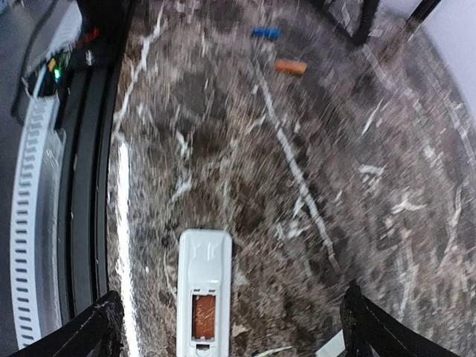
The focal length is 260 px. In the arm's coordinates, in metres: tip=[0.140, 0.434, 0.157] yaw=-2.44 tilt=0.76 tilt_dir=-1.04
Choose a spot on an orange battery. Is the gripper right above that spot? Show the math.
Orange battery: pixel (293, 67)
Going straight down, the gripper lands at: (209, 279)
Gap right in the picture ≈ 0.110 m
Gap up in the picture ≈ 0.263 m
Picture right, in the arm's axes = (cos(yaw), sin(yaw)) = (cos(-2.44), sin(-2.44)) = (-0.764, -0.645)
Picture up, in the arm's axes = (-sin(yaw), cos(yaw)) = (0.645, -0.764)
Move = gap right × picture right + gap up × picture up = 0.110 × (-0.764, -0.645) + 0.263 × (0.645, -0.764) = (0.086, -0.272) m
Target = tip + move = (0.140, 0.434) + (0.086, -0.272) = (0.226, 0.162) m
Length of the move = √(0.086² + (-0.272)²) = 0.285 m
Lined up (within 0.02 m)? 0.285 ≥ 0.02, so no
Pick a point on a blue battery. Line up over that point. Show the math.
Blue battery: pixel (268, 33)
Going straight down, the gripper lands at: (209, 279)
Gap right in the picture ≈ 0.081 m
Gap up in the picture ≈ 0.332 m
Picture right, in the arm's axes = (cos(yaw), sin(yaw)) = (cos(-2.44), sin(-2.44)) = (-0.764, -0.645)
Picture up, in the arm's axes = (-sin(yaw), cos(yaw)) = (0.645, -0.764)
Move = gap right × picture right + gap up × picture up = 0.081 × (-0.764, -0.645) + 0.332 × (0.645, -0.764) = (0.152, -0.306) m
Target = tip + move = (0.140, 0.434) + (0.152, -0.306) = (0.292, 0.128) m
Length of the move = √(0.152² + (-0.306)²) = 0.342 m
Lined up before the move (within 0.02 m)? 0.342 ≥ 0.02, so no
